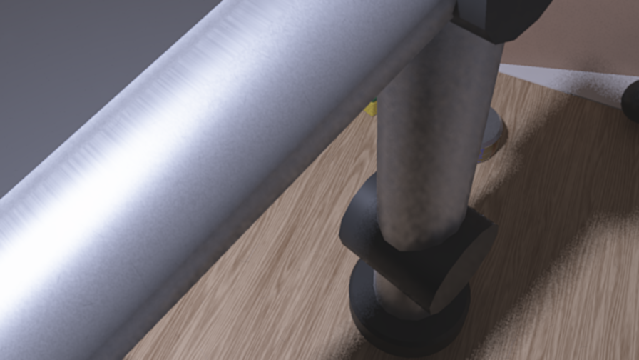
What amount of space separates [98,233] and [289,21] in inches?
3.87

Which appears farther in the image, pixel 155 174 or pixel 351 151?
pixel 351 151

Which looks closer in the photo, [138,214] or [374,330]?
[138,214]

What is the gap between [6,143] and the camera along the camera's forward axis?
1.790m

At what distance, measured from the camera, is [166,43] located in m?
2.027

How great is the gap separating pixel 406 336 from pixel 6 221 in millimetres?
438

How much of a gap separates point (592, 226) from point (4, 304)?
2.070ft

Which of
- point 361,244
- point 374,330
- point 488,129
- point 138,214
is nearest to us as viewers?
point 138,214

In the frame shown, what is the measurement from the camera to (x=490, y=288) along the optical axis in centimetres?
63.0

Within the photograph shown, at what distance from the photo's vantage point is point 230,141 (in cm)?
20.5

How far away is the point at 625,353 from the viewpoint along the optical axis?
0.581 meters

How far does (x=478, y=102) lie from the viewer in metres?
0.341

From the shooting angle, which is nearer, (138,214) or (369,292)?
(138,214)

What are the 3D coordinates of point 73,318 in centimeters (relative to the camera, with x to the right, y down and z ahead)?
(-7.8, 4.4, 18.9)

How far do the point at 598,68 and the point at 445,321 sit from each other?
17.58 inches

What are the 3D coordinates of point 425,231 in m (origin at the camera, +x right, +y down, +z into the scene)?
(0.079, 0.038, 0.443)

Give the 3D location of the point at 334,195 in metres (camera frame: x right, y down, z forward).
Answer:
(0.018, 0.018, 0.713)

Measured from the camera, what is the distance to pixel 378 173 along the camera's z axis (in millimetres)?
432

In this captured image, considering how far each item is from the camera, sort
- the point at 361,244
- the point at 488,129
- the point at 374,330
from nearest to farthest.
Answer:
1. the point at 361,244
2. the point at 374,330
3. the point at 488,129

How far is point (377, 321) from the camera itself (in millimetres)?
577

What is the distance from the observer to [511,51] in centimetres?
81.0
